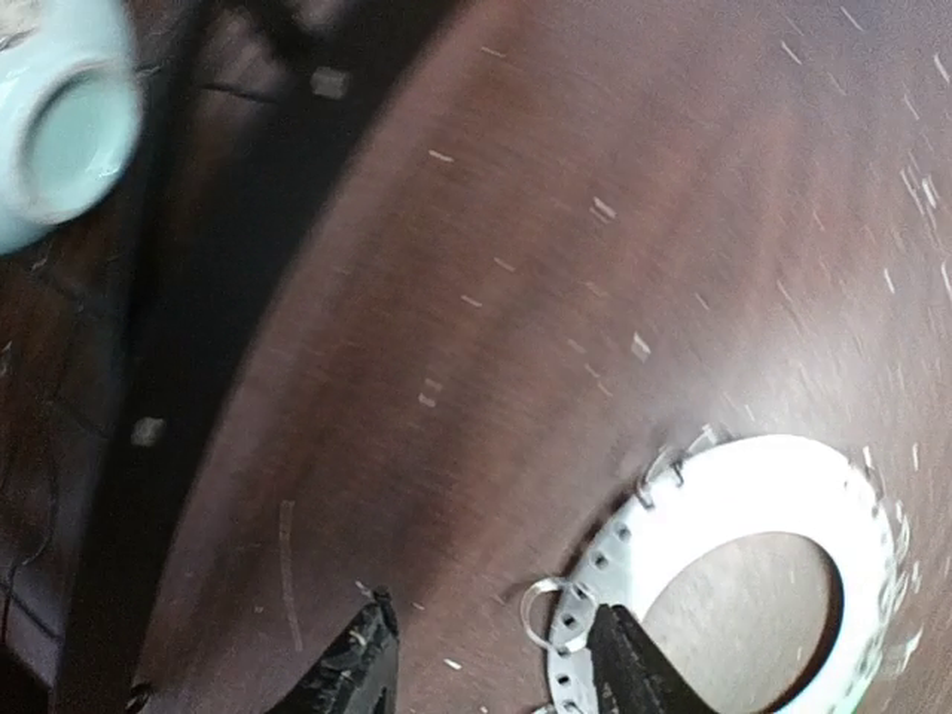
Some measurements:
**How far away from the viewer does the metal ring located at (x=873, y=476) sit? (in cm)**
14.5

